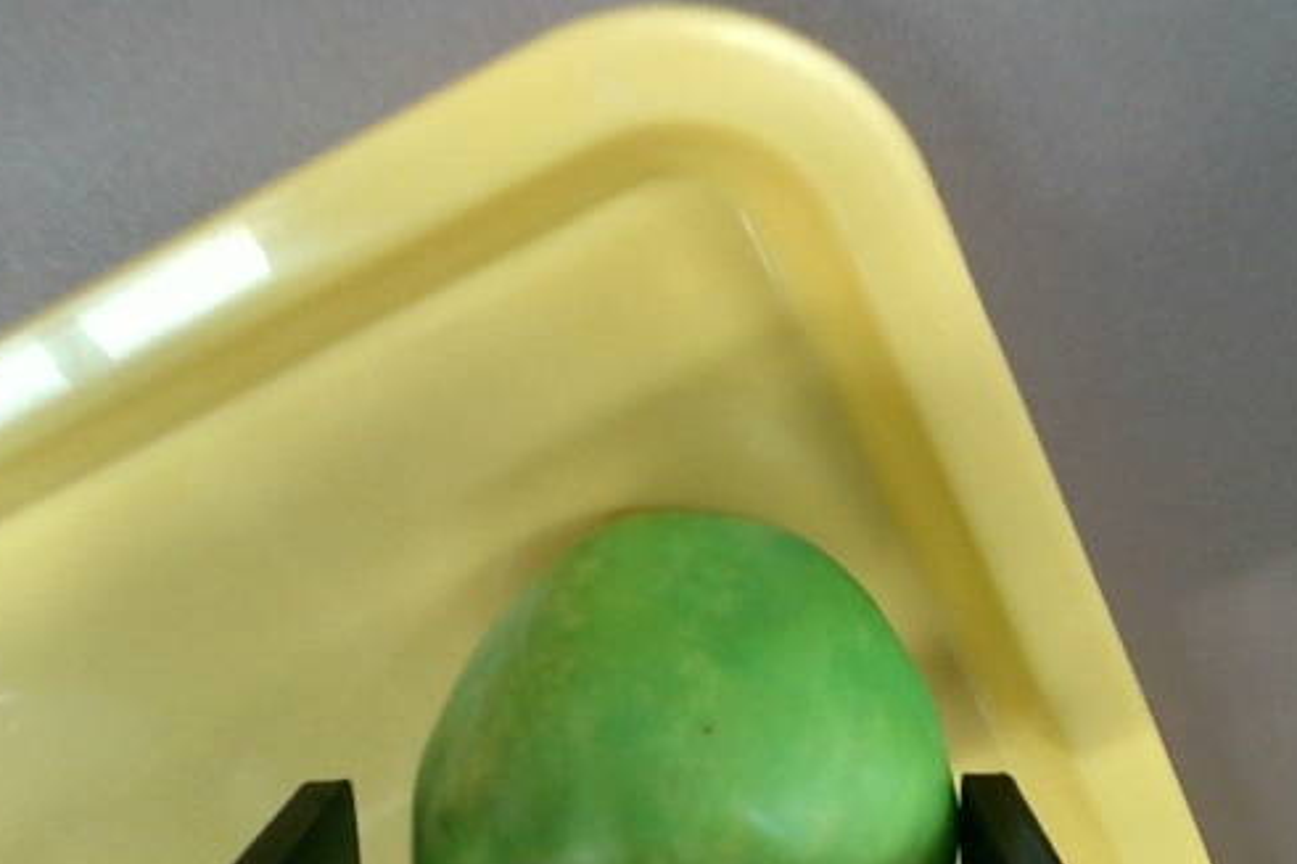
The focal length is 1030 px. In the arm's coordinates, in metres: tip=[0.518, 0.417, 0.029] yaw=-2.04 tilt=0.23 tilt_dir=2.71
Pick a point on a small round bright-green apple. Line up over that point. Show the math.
Small round bright-green apple: at (688, 788)
Where the gripper would land: (660, 796)
Offset right in the image ≈ 0.006 m
Offset up in the image ≈ 0.028 m
Image right, in the arm's axes = (cos(yaw), sin(yaw)) = (cos(-2.04), sin(-2.04)) = (-0.452, -0.892)
Image up, in the arm's axes = (-sin(yaw), cos(yaw)) = (0.892, -0.452)
Move = offset right × image right + offset up × image up = 0.006 × (-0.452, -0.892) + 0.028 × (0.892, -0.452) = (0.022, -0.018) m
New position = tip + move = (0.518, 0.417) + (0.022, -0.018) = (0.540, 0.399) m
Distance to move = √(0.022² + (-0.018)²) = 0.028 m
Lined up to begin with (within 0.02 m)? 0.028 ≥ 0.02, so no
